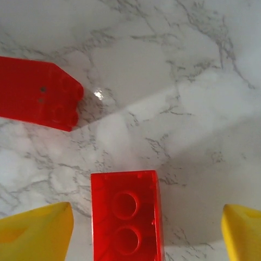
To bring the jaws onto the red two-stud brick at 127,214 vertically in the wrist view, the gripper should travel 0.6 centimeters down.
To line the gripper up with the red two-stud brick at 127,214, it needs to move 1.0 centimeters to the left.
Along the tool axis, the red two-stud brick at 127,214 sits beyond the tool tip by 0.6 centimeters.
